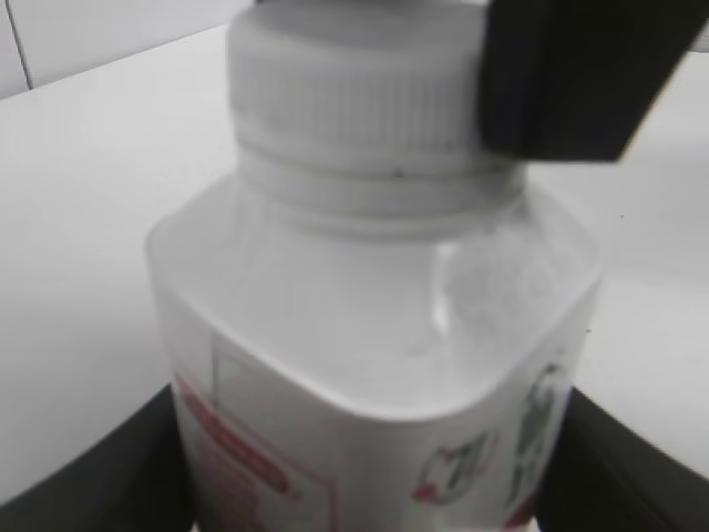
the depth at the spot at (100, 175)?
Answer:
Around 37.3 cm.
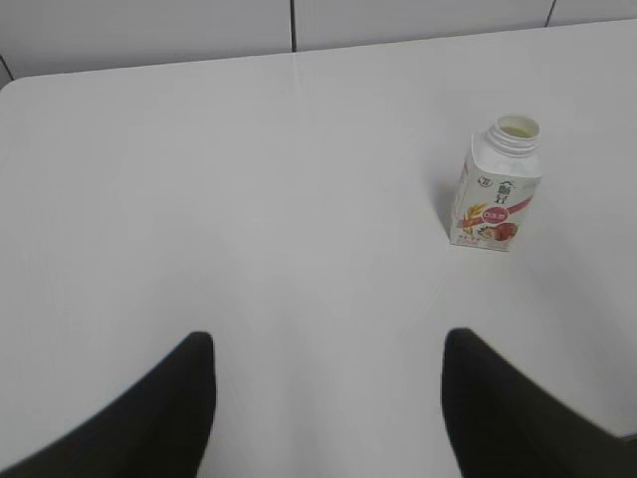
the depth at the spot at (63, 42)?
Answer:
Around 59.7 cm.
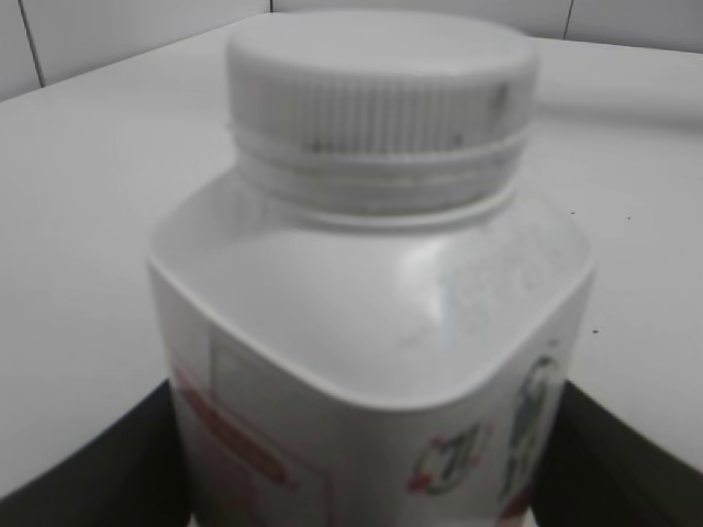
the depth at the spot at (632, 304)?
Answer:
Around 27.8 cm.
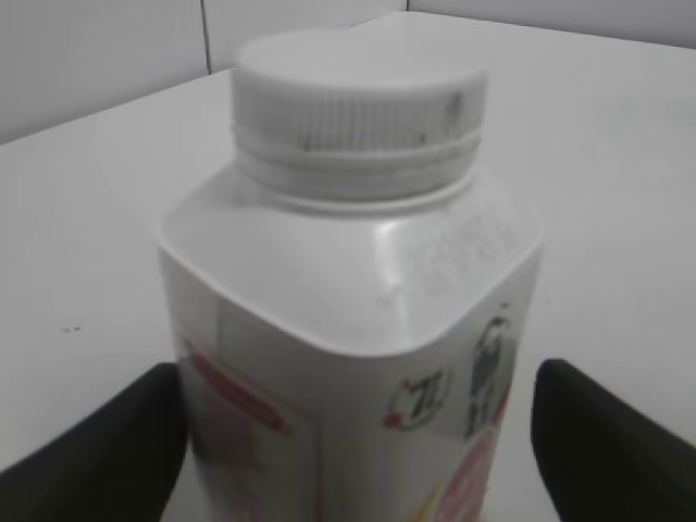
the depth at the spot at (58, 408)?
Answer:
Around 20.8 cm.
